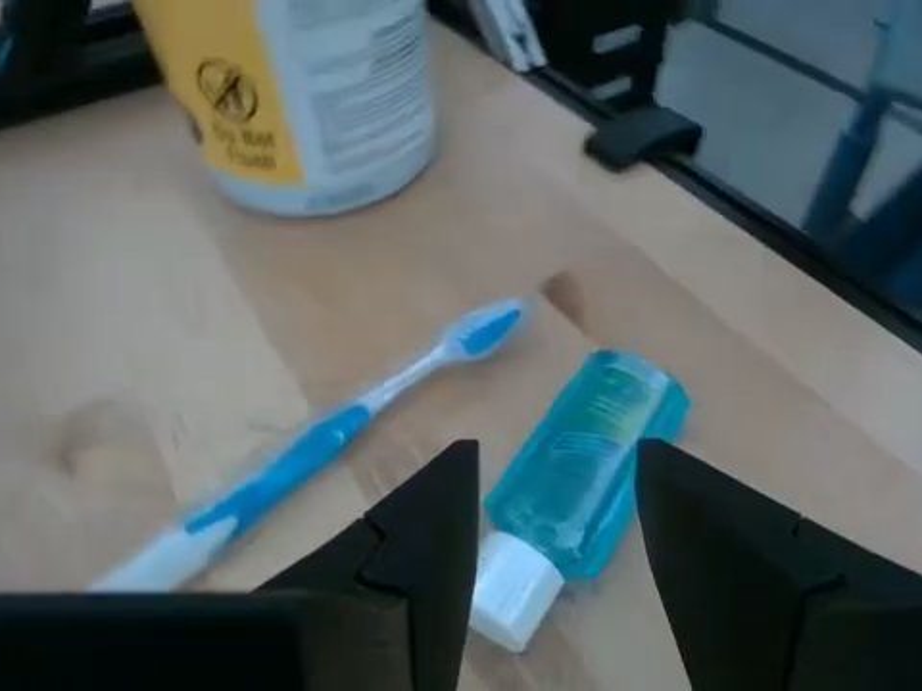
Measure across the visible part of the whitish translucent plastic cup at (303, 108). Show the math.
True size: about 9.9 cm
Endpoints: (183, 108), (433, 108)
Apparent size = 433 - 183 = 250 px
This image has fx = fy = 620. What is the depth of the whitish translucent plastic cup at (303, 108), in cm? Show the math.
Depth = focal length * true size / apparent size = 620 * 9.9 / 250 = 24.6 cm
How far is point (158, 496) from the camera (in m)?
0.187
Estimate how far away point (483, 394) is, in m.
0.209
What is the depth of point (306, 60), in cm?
21.6
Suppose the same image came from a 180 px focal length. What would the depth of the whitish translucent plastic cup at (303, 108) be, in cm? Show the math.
Depth = focal length * true size / apparent size = 180 * 9.9 / 250 = 7.1 cm
